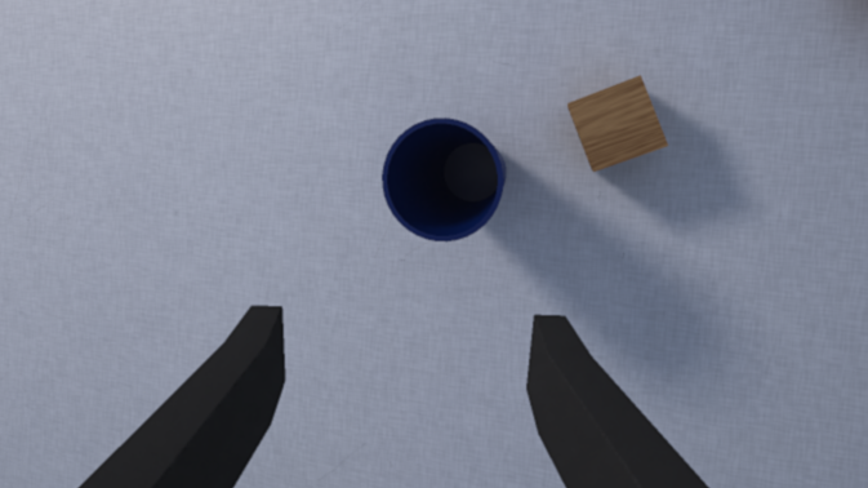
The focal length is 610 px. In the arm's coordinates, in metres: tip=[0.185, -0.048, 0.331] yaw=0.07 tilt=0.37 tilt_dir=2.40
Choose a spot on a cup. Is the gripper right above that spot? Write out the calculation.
Cup: pixel (443, 180)
Going straight down, the gripper lands at: (513, 219)
Gap right in the image: about -0.050 m
Gap up in the image: about 0.026 m
Image right, in the arm's axes = (cos(yaw), sin(yaw)) = (cos(0.07), sin(0.07)) = (0.998, 0.070)
Image up, in the arm's axes = (-sin(yaw), cos(yaw)) = (-0.070, 0.998)
Move = gap right * image right + gap up * image up = -0.050 * (0.998, 0.070) + 0.026 * (-0.070, 0.998) = (-0.052, 0.022) m
Goal = tip + move = (0.185, -0.048) + (-0.052, 0.022) = (0.133, -0.026) m
Length of the move = sqrt((-0.052)^2 + 0.022^2) = 0.056 m
Lined up (within 0.02 m)? 0.056 >= 0.02, so no
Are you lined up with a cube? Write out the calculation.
Cube: pixel (617, 124)
Going straight down, the gripper lands at: (513, 219)
Gap right in the image: about 0.063 m
Gap up in the image: about 0.067 m
Image right, in the arm's axes = (cos(yaw), sin(yaw)) = (cos(0.07), sin(0.07)) = (0.998, 0.070)
Image up, in the arm's axes = (-sin(yaw), cos(yaw)) = (-0.070, 0.998)
Move = gap right * image right + gap up * image up = 0.063 * (0.998, 0.070) + 0.067 * (-0.070, 0.998) = (0.058, 0.071) m
Goal = tip + move = (0.185, -0.048) + (0.058, 0.071) = (0.243, 0.023) m
Length of the move = sqrt(0.058^2 + 0.071^2) = 0.092 m
Lined up (within 0.02 m)? 0.092 >= 0.02, so no
